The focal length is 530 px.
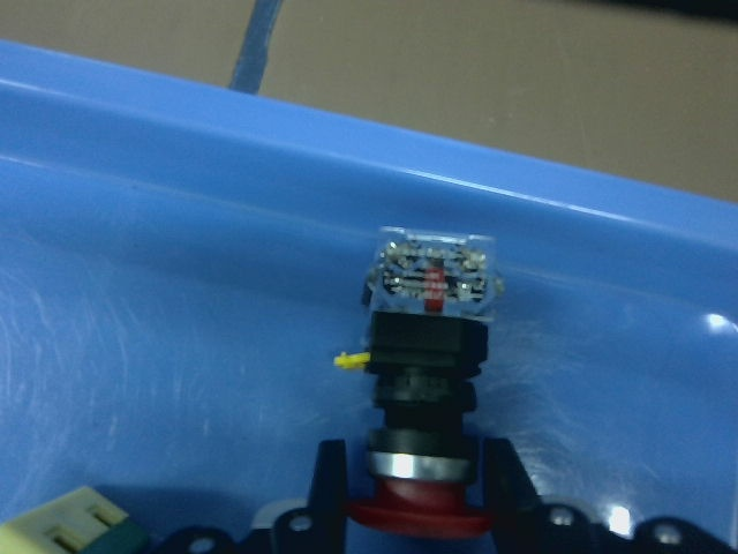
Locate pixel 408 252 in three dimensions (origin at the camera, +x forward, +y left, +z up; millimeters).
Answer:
(145, -10, 7)

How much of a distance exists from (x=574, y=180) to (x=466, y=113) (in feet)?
0.175

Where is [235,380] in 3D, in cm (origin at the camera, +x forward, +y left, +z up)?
(16.2, 4.1, -3.1)

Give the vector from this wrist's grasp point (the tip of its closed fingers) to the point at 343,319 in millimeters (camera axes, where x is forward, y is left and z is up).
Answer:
(7, 22, 45)

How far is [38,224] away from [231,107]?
2.92 inches

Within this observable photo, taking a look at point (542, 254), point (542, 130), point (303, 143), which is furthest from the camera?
point (542, 130)

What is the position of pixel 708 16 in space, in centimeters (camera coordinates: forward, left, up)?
(20.5, -13.0, 10.1)

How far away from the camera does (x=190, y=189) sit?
17.0 centimetres

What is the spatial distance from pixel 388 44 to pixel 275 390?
127 millimetres

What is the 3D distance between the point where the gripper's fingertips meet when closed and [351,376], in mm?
34

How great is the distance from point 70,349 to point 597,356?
163mm

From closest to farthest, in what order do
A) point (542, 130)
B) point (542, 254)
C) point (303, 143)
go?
point (303, 143), point (542, 254), point (542, 130)

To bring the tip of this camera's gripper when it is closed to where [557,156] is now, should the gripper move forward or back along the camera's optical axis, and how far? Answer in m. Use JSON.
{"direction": "forward", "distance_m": 0.027}

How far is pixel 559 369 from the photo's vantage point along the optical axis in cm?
16.9

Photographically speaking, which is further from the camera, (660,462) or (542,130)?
(542,130)

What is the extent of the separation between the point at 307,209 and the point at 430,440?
0.080 meters

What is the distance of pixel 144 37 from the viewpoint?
0.185 meters

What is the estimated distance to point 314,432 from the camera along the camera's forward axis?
16.0 centimetres

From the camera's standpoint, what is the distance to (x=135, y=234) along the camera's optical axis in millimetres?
168

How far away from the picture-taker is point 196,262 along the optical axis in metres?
0.168

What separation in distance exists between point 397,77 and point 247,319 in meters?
0.099

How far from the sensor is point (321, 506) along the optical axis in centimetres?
11.6

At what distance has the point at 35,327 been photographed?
0.527 ft

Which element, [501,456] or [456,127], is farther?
[456,127]

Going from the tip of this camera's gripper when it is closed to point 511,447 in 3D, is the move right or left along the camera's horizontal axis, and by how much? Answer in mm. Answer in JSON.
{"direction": "right", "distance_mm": 24}

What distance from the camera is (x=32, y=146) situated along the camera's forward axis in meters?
0.166

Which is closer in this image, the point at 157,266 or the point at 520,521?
the point at 520,521
